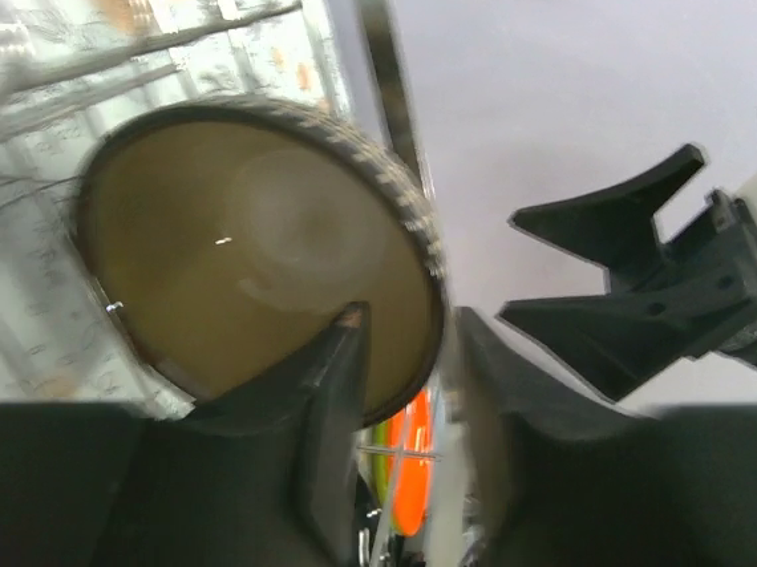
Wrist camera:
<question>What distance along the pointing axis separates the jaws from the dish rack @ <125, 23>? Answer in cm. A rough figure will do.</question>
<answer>13 cm</answer>
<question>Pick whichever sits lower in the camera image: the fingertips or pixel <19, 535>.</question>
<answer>Pixel <19, 535></answer>
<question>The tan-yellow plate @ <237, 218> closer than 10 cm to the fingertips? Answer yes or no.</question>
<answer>Yes</answer>
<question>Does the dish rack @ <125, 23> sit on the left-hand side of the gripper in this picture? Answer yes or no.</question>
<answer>Yes</answer>
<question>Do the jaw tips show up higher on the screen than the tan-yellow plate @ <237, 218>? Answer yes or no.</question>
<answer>No</answer>
